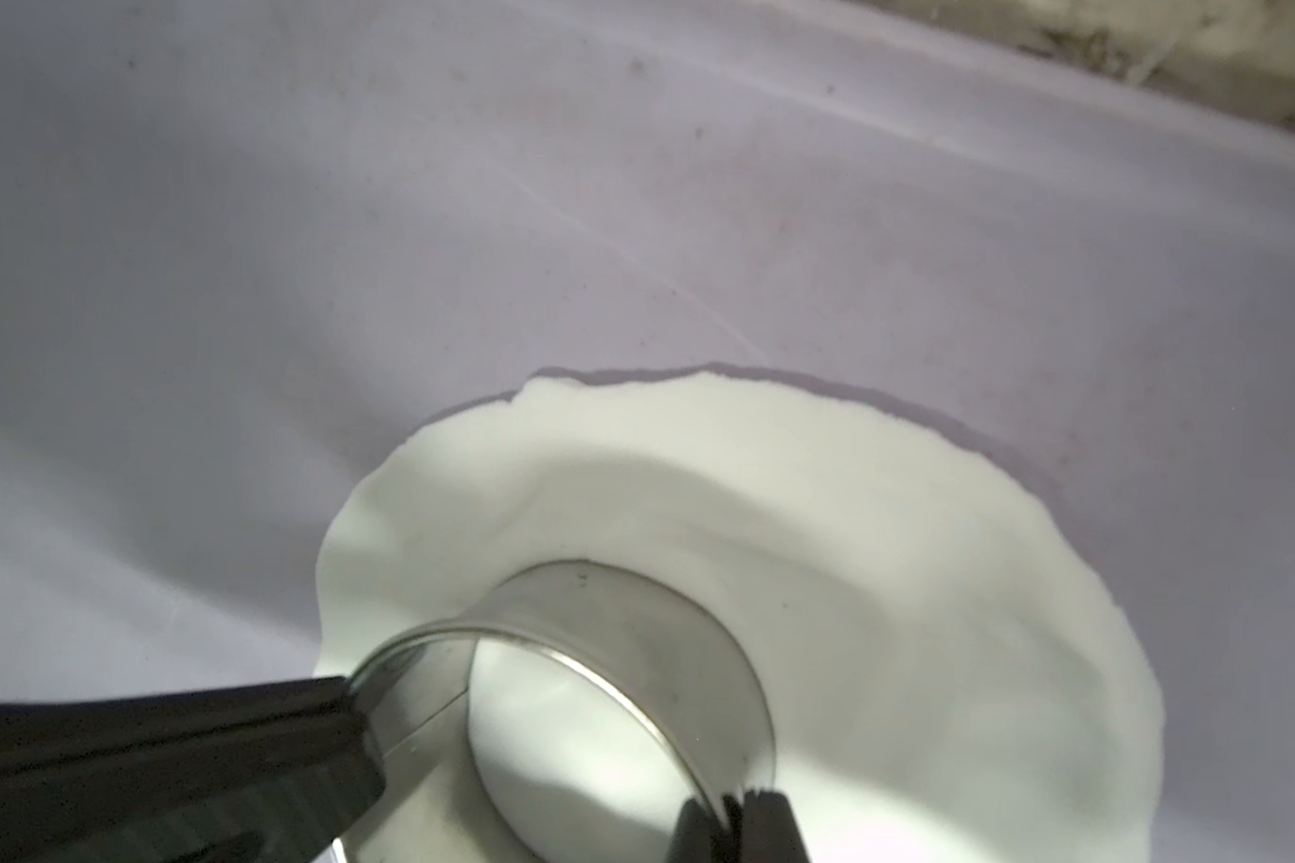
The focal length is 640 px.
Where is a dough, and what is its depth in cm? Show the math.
Position in the image: (962, 691)
Edge pixels: (411, 437), (1149, 827)
Size in the image = sqrt((1149 - 411)**2 + (827 - 437)**2) = 835 px
Actual size ~ 14.1 cm
Depth = focal length * actual size / size in the image = 640 * 14.1 / 835 = 10.8 cm
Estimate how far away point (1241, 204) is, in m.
0.079
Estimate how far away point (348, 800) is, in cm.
10.5
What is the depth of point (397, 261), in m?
0.115
